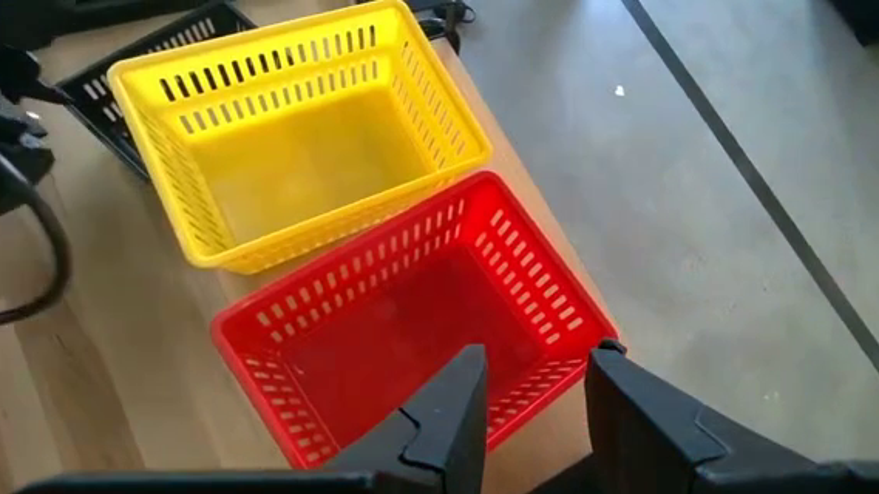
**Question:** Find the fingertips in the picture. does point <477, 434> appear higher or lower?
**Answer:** lower

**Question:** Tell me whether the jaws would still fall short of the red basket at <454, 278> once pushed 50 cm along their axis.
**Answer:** no

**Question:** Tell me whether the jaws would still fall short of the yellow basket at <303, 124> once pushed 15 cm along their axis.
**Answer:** yes

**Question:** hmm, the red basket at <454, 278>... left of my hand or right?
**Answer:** left

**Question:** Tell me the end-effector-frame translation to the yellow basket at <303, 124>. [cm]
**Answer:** left: 12.7 cm, then up: 3.7 cm, then forward: 22.6 cm

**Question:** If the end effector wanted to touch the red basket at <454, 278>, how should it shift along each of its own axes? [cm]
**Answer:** left: 3.3 cm, then down: 5.0 cm, then forward: 18.8 cm

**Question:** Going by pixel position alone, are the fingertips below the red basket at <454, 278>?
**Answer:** yes

